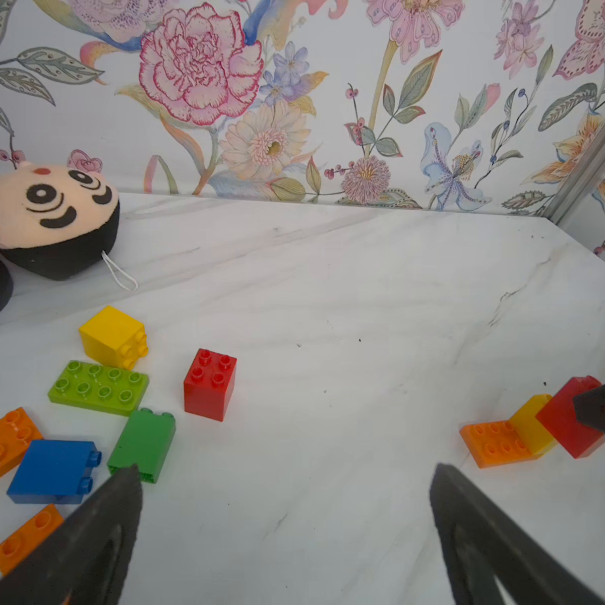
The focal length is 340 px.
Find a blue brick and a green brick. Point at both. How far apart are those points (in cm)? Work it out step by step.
Blue brick: pixel (52, 480), depth ≈ 20.6 cm
Green brick: pixel (96, 387), depth ≈ 25.9 cm
Gap across the image ≈ 3.9 cm
Depth gap = 25.9 - 20.6 = 5.3 cm
Distance = sqrt(gap across the image^2 + depth gap^2) = sqrt(3.9^2 + 5.3^2) = 6.6 cm
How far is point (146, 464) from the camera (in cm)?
22.3
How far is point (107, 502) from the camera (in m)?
0.079
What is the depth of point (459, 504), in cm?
8.2
